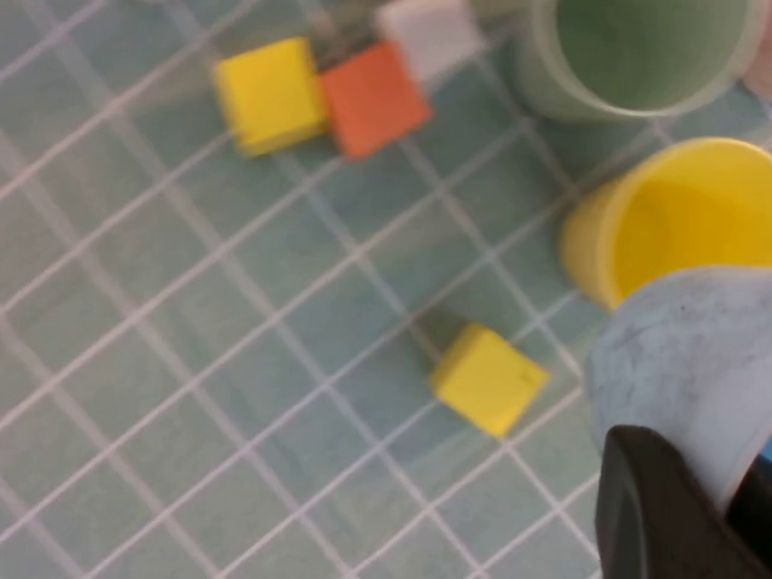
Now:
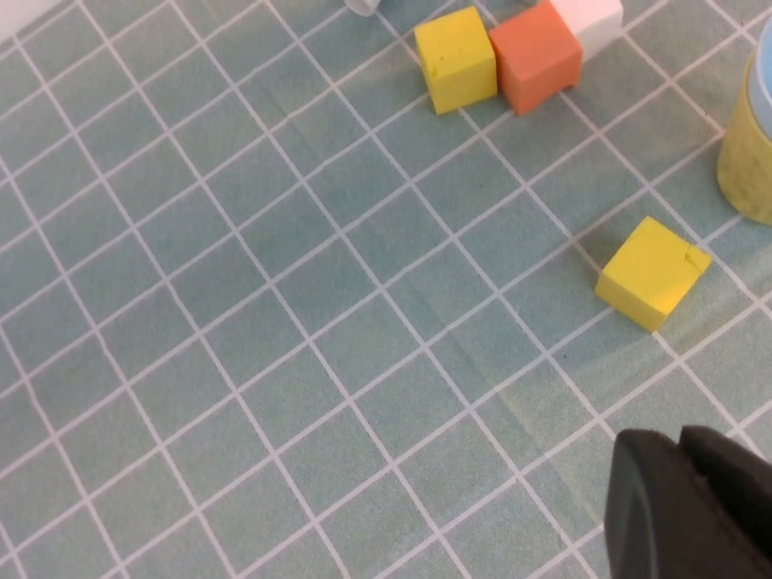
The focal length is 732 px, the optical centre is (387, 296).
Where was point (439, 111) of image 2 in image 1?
[252, 154]
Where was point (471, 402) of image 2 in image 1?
[301, 503]
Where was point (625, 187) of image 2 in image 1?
[467, 256]
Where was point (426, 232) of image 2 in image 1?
[241, 312]
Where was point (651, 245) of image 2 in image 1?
[491, 366]
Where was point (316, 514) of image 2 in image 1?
out of view
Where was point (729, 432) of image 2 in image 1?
[549, 516]
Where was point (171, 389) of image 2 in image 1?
out of view
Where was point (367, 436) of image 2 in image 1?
[188, 546]
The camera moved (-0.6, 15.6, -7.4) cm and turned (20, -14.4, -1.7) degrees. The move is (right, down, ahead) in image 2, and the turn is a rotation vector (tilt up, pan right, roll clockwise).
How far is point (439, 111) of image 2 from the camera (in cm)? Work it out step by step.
Match in image 1: (252, 154)
Lens distortion: small
Corrected for the turn = (252, 154) rotated by (-20, 14.4, 1.7) degrees = (440, 413)
Shift in y = 413 − 111 = 302 px
Pixels from centre = 413 − 296 = 117 px
Depth = (focal length × move down − pixels from centre × move ahead) ÷ shift = (732 × 15.6 − 117 × (-7.4)) ÷ 302 = (11419.2 − (-865.8)) ÷ 302 = 12285 ÷ 302 = 40.7 cm
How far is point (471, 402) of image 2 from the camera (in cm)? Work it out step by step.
Match in image 1: (301, 503)
Lens distortion: small
Corrected for the turn = (301, 503) rotated by (-20, 14.4, 1.7) degrees = (478, 825)
Shift in y = 825 − 402 = 423 px
Pixels from centre = 825 − 296 = 529 px
Depth = (focal length × move down − pixels from centre × move ahead) ÷ shift = (732 × 15.6 − 529 × (-7.4)) ÷ 423 = (11419.2 − (-3914.6)) ÷ 423 = 15333.8 ÷ 423 = 36.3 cm
